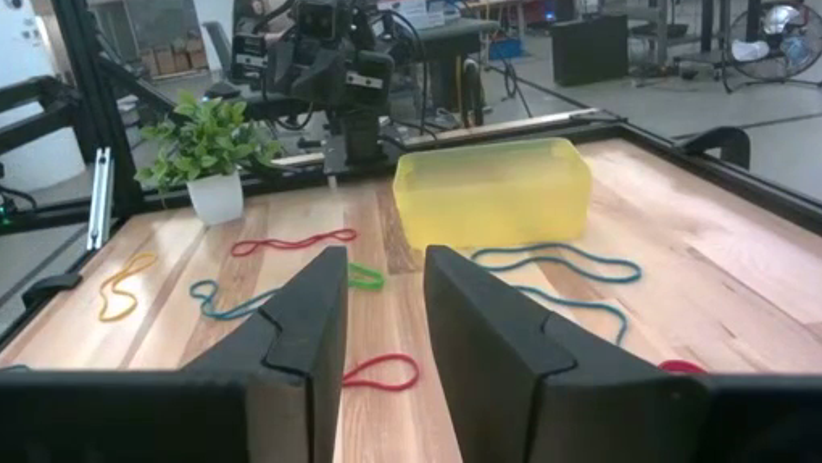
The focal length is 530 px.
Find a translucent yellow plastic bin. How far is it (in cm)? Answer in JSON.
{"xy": [487, 196], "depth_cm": 49.4}
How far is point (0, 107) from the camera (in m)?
0.787
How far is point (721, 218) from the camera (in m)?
0.485
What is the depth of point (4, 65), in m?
3.558
